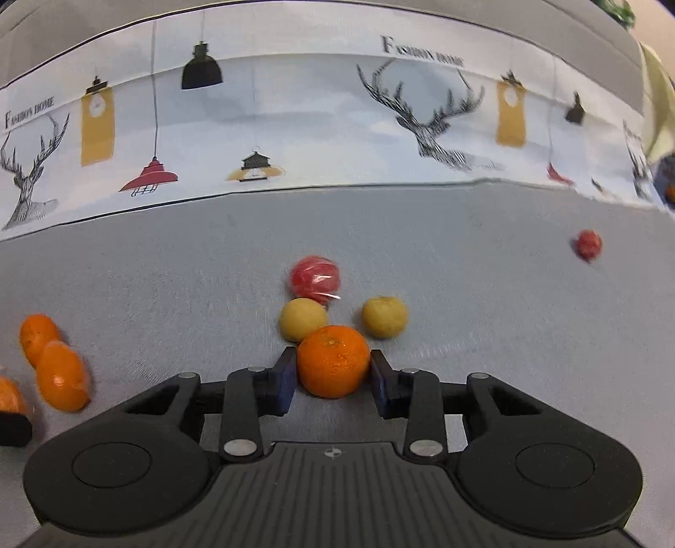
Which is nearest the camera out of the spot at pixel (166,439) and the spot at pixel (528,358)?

The spot at pixel (166,439), it seems.

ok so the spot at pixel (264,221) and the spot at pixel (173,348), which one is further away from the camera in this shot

I'd go with the spot at pixel (264,221).

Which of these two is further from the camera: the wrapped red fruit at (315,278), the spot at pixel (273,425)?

It's the wrapped red fruit at (315,278).

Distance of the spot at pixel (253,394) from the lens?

It's about 0.081m away.

